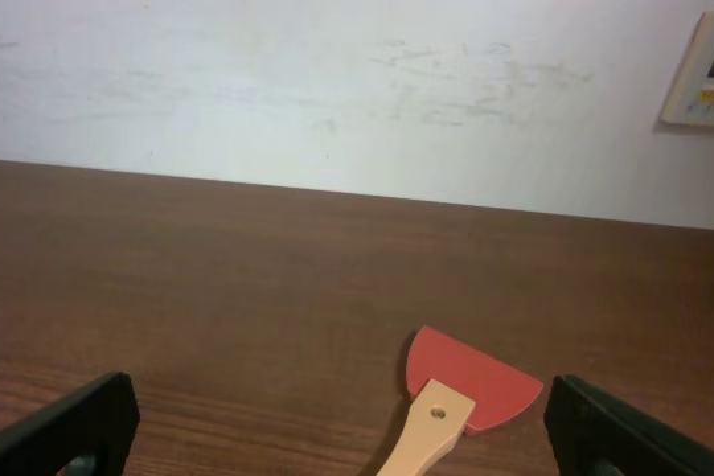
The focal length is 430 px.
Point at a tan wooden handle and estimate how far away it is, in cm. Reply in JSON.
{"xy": [442, 407], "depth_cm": 28.6}
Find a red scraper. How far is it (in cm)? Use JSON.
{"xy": [471, 392], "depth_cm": 30.2}
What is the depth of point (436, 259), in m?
0.483
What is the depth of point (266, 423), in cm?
28.6
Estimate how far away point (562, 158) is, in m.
0.575
